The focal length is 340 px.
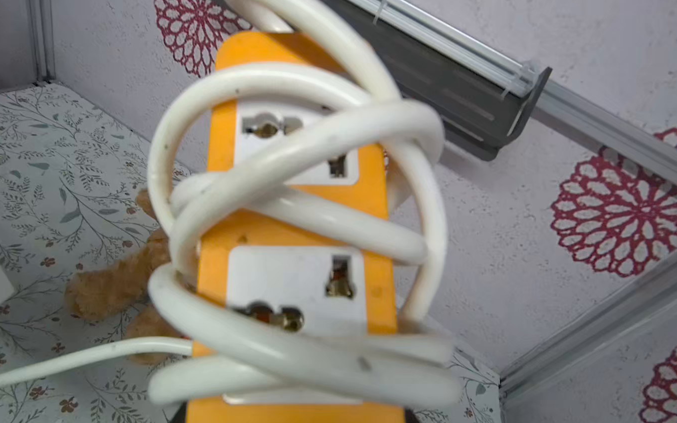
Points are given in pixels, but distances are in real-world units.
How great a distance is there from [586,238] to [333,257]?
0.614 m

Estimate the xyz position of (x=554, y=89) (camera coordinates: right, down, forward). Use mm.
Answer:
(268, -141, 471)

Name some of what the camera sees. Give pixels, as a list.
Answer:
- cord (286,91)

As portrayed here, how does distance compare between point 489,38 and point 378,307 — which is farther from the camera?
point 489,38

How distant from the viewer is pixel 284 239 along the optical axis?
0.261 ft

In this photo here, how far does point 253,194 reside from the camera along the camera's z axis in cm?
6.9

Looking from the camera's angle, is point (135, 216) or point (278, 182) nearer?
point (278, 182)

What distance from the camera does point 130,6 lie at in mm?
626

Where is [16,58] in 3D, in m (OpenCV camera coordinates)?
(-0.718, -0.317, 0.675)

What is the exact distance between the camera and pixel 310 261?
0.079 meters

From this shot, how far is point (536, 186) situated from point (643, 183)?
0.119 m

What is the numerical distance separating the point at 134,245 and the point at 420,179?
0.558 meters

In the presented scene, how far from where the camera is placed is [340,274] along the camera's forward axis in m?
0.081

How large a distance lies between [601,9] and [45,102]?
954 mm

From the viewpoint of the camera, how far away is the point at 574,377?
0.612 m

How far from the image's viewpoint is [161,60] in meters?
0.654

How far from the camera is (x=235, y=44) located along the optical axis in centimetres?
9.3

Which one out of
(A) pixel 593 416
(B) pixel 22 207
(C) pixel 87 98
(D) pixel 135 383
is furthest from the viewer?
(C) pixel 87 98
